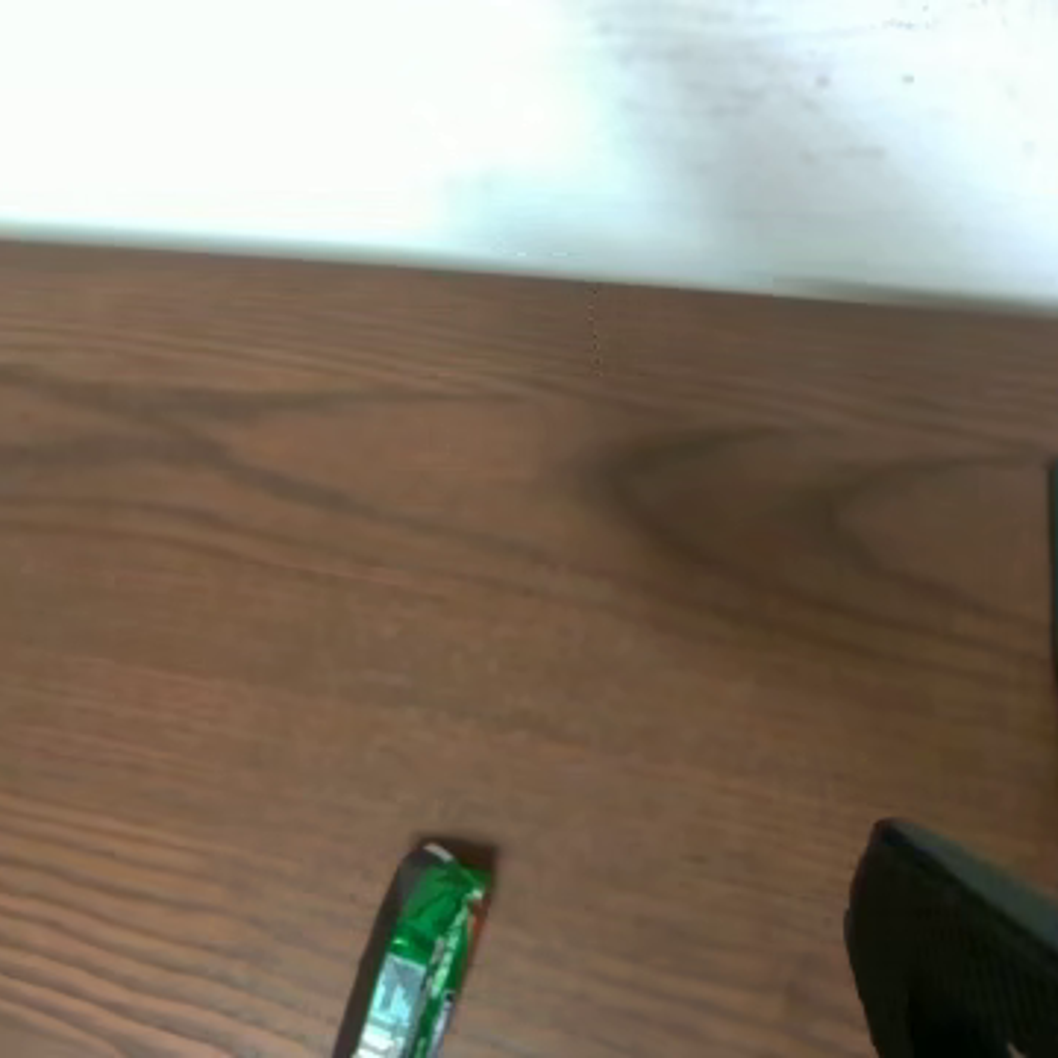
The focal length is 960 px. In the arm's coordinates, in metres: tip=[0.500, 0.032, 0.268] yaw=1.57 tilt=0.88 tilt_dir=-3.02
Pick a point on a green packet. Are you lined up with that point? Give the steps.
Green packet: pixel (418, 950)
Going straight down, the gripper lands at: (504, 925)
Offset right in the picture ≈ -0.028 m
Offset up in the picture ≈ -0.009 m
Picture right, in the arm's axes = (cos(yaw), sin(yaw)) = (cos(1.57), sin(1.57)) = (0.001, 1.000)
Picture up, in the arm's axes = (-sin(yaw), cos(yaw)) = (-1.000, 0.001)
Move = offset right * picture right + offset up * picture up = -0.028 * (0.001, 1.000) + (-0.009) * (-1.000, 0.001) = (0.009, -0.028) m
New position = tip + move = (0.500, 0.032) + (0.009, -0.028) = (0.509, 0.004) m
Length of the move = sqrt(0.009^2 + (-0.028)^2) = 0.029 m
Lined up (within 0.02 m)? 0.029 >= 0.02, so no
